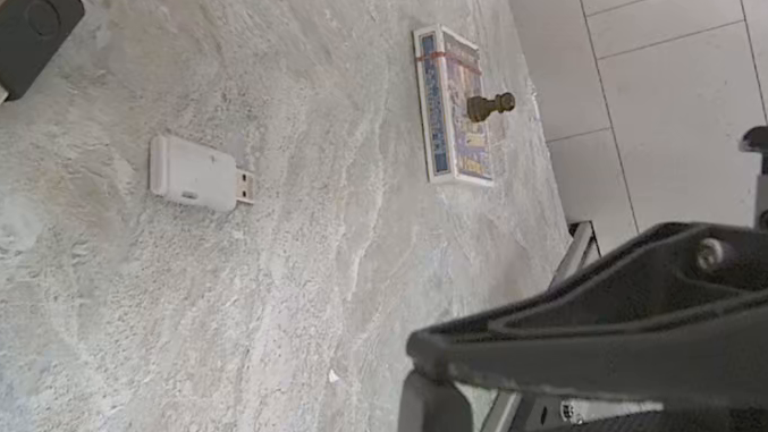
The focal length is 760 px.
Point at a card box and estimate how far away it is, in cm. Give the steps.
Position in the image: (452, 106)
Edges: (442, 27), (461, 181)
Apparent size = √((461 - 442)² + (181 - 27)²) = 155 px
True size ≈ 8.4 cm
Depth = focal length · true size / apparent size = 760 · 8.4 / 155 = 41.2 cm
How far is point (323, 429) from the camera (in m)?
0.306
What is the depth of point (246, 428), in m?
0.268
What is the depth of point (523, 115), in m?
0.599
